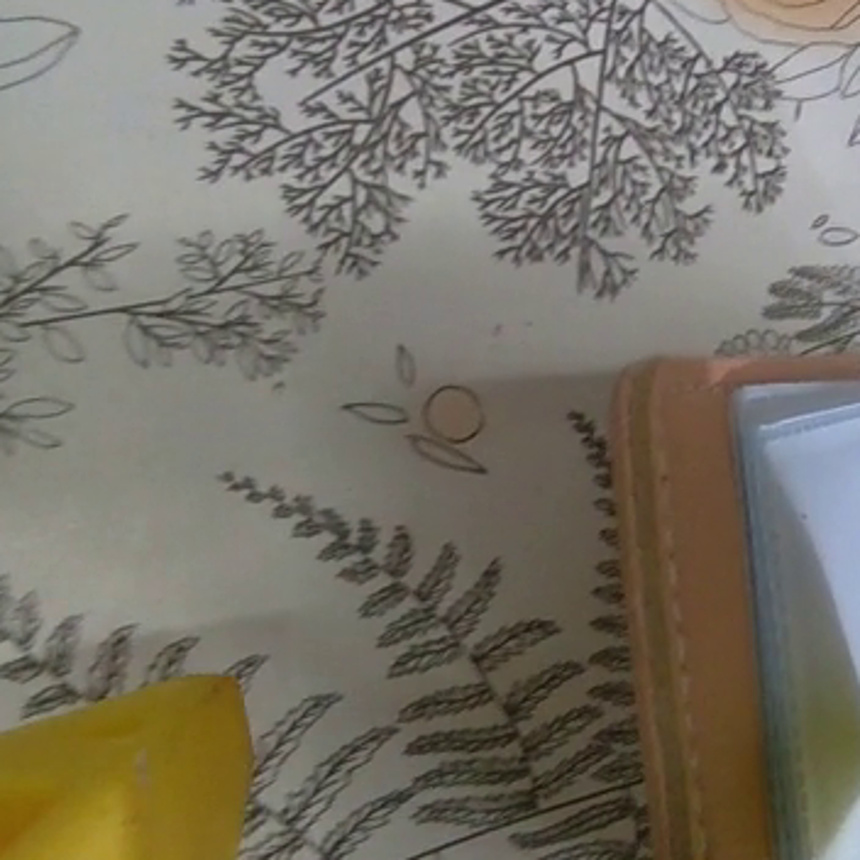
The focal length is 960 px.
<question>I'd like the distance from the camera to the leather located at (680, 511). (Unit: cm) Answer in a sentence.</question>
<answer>The distance from the camera to the leather located at (680, 511) is 10.5 centimetres.</answer>
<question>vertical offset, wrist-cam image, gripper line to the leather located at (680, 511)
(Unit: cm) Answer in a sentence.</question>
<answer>To line the gripper up with the leather located at (680, 511) in its own frame, it must move 1.2 centimetres up.</answer>
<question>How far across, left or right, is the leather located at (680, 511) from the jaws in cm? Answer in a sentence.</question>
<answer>The lateral move that lines the hand up with the leather located at (680, 511) is 1.3 centimetres to the right.</answer>
